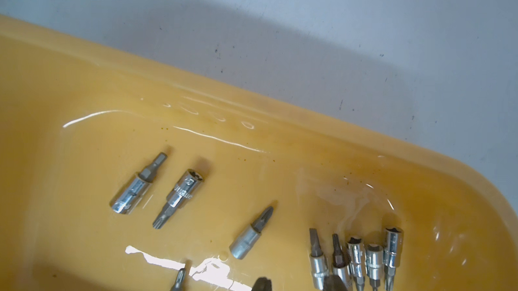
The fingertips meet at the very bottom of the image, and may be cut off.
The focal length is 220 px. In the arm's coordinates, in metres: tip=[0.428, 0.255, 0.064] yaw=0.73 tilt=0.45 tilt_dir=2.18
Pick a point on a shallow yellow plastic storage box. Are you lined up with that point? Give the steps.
Shallow yellow plastic storage box: pixel (69, 112)
Spot straight below the gripper: (279, 240)
Gap right in the image ≈ -0.123 m
Gap up in the image ≈ 0.072 m
Image right, in the arm's axes = (cos(yaw), sin(yaw)) = (cos(0.73), sin(0.73)) = (0.745, 0.667)
Image up, in the arm's axes = (-sin(yaw), cos(yaw)) = (-0.667, 0.745)
Move = gap right · image right + gap up · image up = -0.123 · (0.745, 0.667) + 0.072 · (-0.667, 0.745) = (-0.140, -0.028) m
Target = tip + move = (0.428, 0.255) + (-0.140, -0.028) = (0.288, 0.227) m
Length of the move = √((-0.140)² + (-0.028)²) = 0.143 m
Lined up (within 0.02 m)? 0.143 ≥ 0.02, so no
